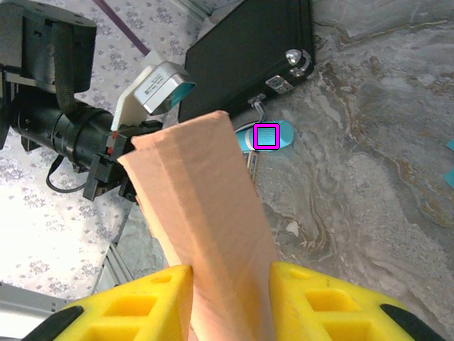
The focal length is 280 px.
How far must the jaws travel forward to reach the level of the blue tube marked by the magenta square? 320 mm
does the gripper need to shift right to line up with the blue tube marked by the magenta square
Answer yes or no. Yes
